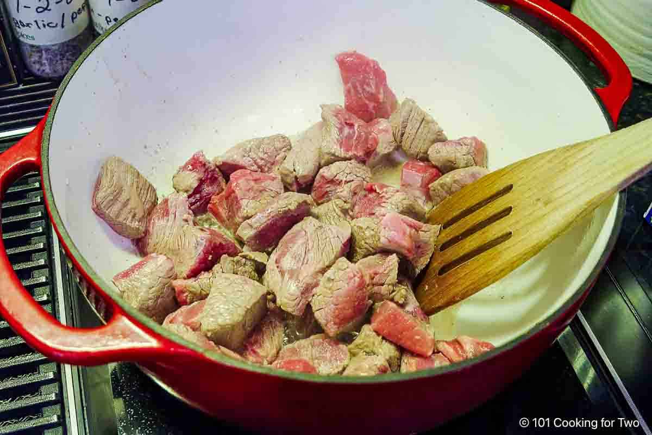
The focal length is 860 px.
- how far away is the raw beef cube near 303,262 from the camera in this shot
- Roughly 39.1 centimetres
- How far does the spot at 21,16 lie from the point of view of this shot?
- Roughly 45.7 centimetres
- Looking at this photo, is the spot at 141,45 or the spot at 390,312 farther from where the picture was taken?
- The spot at 141,45
